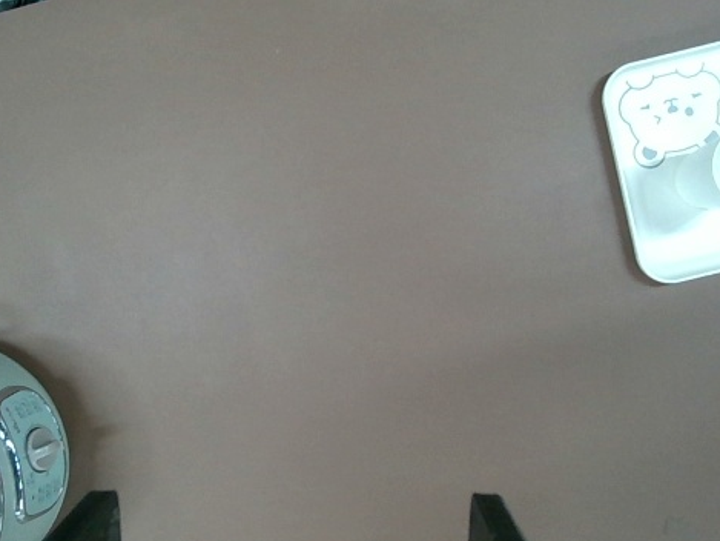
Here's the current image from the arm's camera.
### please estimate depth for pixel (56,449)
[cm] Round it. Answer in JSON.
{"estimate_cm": 56}

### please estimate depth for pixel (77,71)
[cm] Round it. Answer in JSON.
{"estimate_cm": 61}

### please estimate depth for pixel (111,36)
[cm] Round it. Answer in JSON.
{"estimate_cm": 61}

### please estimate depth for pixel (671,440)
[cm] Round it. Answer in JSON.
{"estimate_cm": 61}

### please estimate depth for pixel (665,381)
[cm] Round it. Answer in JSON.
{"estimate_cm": 61}

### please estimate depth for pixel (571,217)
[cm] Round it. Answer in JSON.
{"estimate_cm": 61}

